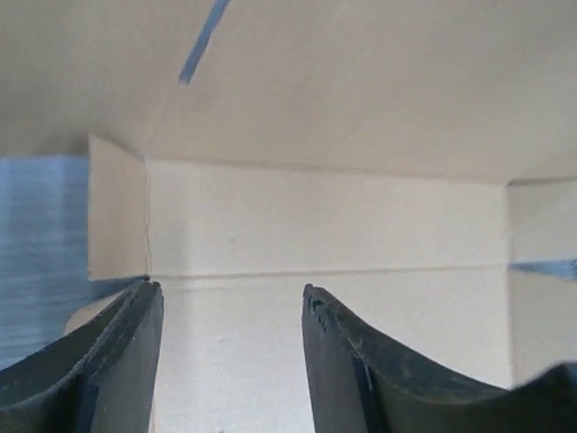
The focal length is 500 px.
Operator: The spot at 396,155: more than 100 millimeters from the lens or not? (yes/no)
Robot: Yes.
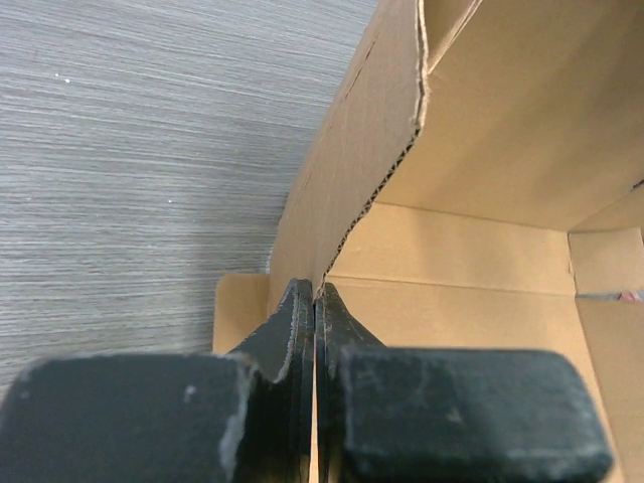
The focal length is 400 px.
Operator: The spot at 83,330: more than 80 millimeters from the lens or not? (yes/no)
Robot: Yes.
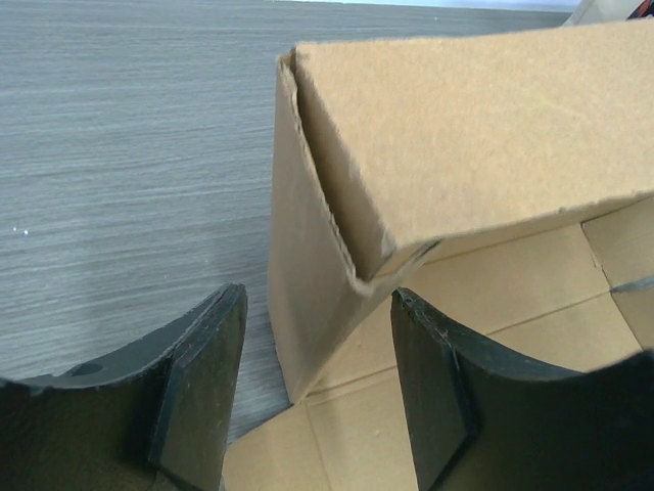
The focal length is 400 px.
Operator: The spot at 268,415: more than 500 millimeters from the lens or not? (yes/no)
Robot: No.
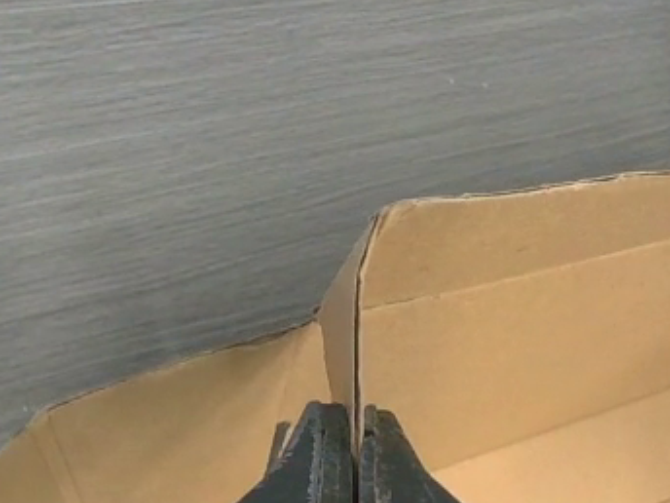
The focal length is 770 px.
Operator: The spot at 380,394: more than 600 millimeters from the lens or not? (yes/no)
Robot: No.
